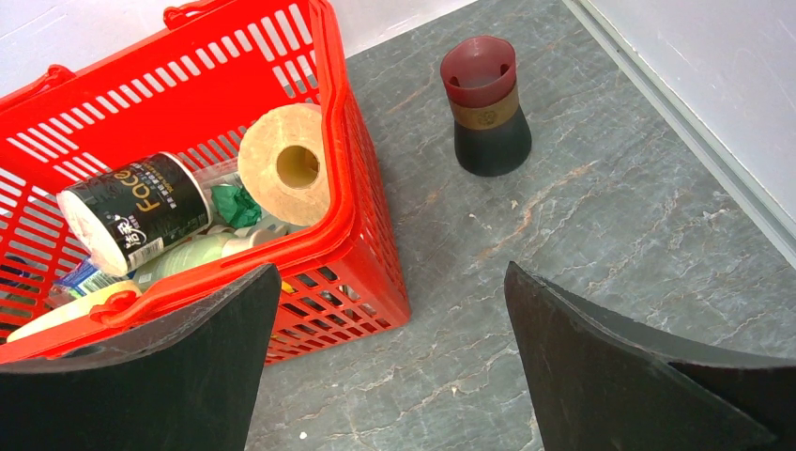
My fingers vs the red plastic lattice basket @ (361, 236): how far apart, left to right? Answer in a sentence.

The side offset from the fingertips to the red plastic lattice basket @ (361, 236) works out to 1.7 cm left.

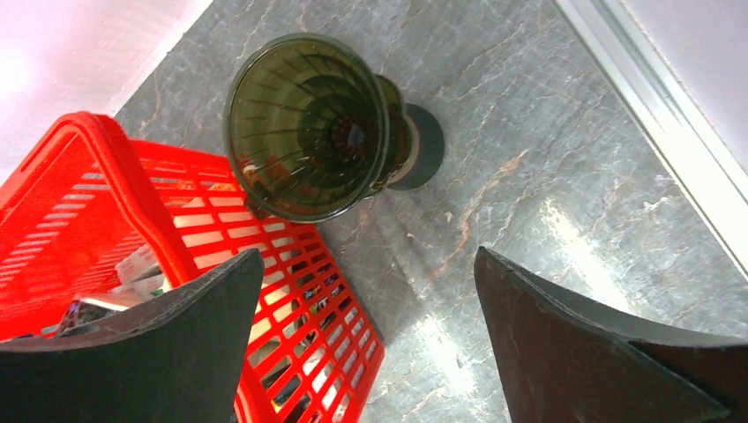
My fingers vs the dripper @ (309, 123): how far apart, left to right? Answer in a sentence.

The side offset from the fingertips to the dripper @ (309, 123) works out to 4.2 cm left.

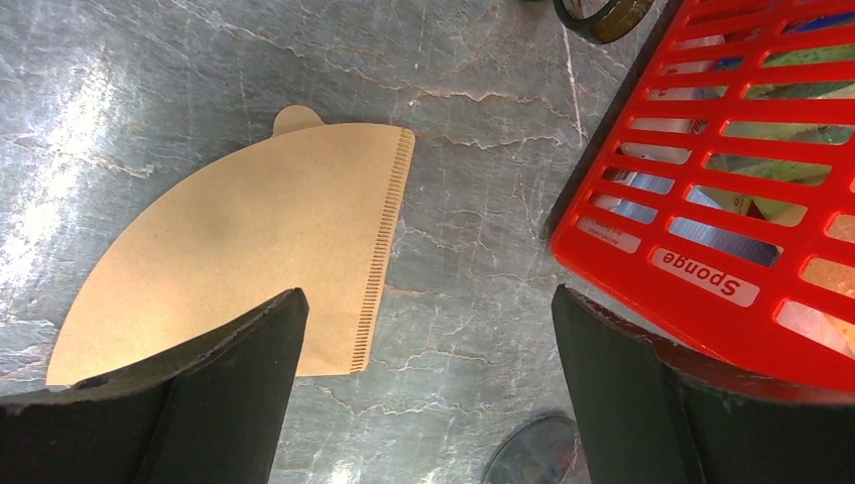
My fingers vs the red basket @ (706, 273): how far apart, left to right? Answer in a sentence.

The side offset from the fingertips to the red basket @ (706, 273) works out to 9.9 cm right.

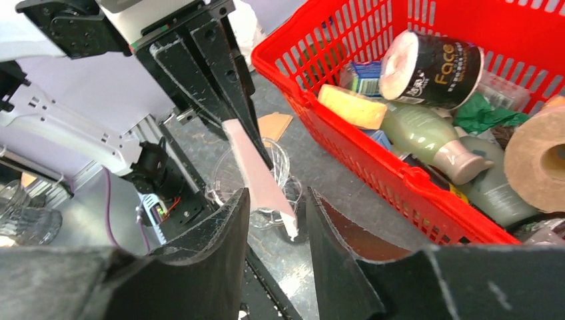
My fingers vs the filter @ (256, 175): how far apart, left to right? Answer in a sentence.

The side offset from the fingertips to the filter @ (256, 175) works out to 1.6 cm left.

